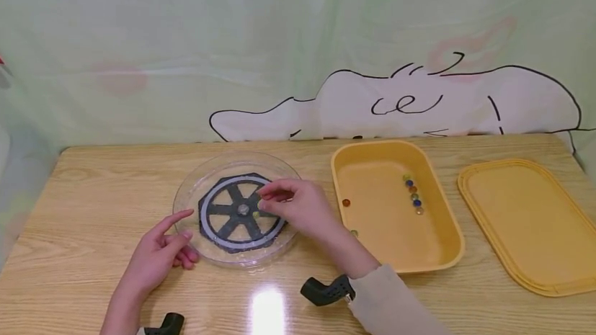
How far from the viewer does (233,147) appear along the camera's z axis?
0.692 meters

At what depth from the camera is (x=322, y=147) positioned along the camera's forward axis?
2.298 feet

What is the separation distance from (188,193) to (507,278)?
52.9 centimetres

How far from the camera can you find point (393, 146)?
0.624m

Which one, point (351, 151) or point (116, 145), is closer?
point (351, 151)

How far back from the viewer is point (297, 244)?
1.878 ft

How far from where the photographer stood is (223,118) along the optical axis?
2.116 ft

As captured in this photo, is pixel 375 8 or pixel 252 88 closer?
pixel 375 8

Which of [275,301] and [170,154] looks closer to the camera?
[275,301]

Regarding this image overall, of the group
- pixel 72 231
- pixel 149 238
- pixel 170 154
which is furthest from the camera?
pixel 170 154

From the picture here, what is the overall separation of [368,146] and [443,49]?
0.716 feet

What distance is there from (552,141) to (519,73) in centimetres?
22.6

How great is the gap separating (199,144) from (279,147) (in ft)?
0.544

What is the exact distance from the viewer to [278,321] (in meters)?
0.509

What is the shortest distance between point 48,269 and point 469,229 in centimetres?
69.2

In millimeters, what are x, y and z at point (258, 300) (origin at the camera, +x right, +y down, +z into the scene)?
(-60, 219, 524)

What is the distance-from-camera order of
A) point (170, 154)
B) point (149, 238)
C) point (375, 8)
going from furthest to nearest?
point (170, 154) > point (149, 238) > point (375, 8)

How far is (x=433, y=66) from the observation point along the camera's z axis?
500mm

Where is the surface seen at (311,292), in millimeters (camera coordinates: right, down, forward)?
(15, 169, 438)

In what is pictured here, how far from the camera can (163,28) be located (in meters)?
0.434

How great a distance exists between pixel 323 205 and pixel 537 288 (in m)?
0.349

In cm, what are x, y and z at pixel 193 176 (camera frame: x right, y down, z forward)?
(-18.9, 1.8, 61.6)

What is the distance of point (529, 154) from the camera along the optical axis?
68.4 cm
